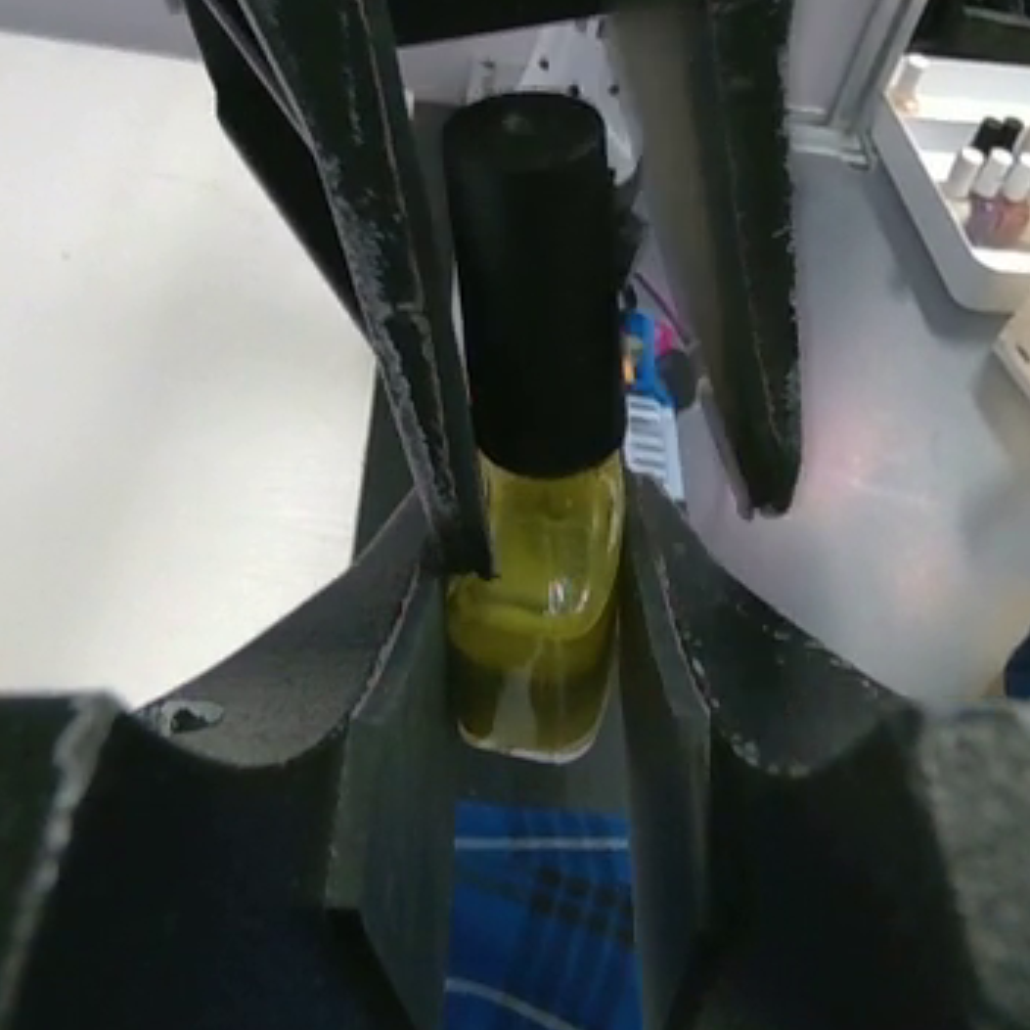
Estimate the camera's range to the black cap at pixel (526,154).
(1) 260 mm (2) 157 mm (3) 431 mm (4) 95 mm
4
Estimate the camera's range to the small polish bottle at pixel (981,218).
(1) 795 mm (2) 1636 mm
1
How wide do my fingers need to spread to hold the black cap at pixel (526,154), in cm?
1.4 cm
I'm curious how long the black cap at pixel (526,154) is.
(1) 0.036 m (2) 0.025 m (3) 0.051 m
1
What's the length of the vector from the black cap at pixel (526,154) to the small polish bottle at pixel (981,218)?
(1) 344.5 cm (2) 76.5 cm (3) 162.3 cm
2
